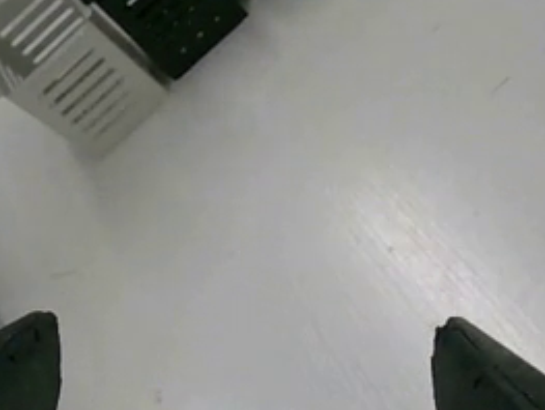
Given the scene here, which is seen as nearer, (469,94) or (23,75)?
(469,94)

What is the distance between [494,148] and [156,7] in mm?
243

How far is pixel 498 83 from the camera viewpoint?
51.0 centimetres

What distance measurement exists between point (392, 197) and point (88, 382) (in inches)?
9.54

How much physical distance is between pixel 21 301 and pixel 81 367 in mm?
84

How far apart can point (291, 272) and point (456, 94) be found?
0.155 m

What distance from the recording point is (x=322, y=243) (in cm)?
52.0

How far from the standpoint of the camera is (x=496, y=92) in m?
0.509

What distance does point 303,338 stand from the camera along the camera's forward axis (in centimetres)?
50.2

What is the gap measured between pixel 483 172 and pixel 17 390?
40.7cm

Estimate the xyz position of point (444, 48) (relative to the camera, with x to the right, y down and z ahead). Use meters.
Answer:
(0.113, -0.102, 0.535)

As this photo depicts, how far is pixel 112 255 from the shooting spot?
0.584 m

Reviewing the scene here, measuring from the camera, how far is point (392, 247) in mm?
500

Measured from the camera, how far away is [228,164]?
1.873 feet

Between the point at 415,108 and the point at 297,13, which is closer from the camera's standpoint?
the point at 415,108

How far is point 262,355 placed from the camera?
1.672ft

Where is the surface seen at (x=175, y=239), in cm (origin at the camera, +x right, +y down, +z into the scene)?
(-6.8, 2.4, 56.7)

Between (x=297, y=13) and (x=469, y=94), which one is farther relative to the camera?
(x=297, y=13)

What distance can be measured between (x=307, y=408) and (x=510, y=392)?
0.394m

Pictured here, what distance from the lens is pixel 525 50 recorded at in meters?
0.511

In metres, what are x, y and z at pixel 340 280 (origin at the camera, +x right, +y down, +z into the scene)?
(0.043, 0.047, 0.506)
